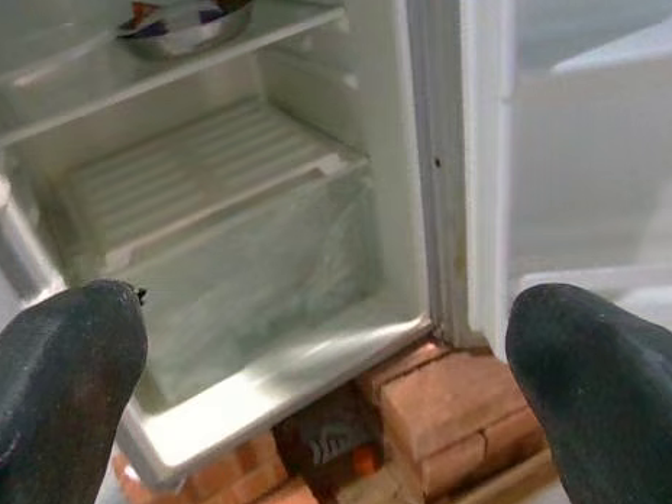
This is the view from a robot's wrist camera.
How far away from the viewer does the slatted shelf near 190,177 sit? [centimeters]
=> 73.6 cm
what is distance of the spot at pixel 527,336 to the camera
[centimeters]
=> 9.6 cm
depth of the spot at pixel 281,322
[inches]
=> 31.9 in
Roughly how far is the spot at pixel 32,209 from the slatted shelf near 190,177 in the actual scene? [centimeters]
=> 21.8 cm
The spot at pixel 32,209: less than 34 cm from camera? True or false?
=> False
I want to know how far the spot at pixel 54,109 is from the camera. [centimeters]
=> 53.2 cm
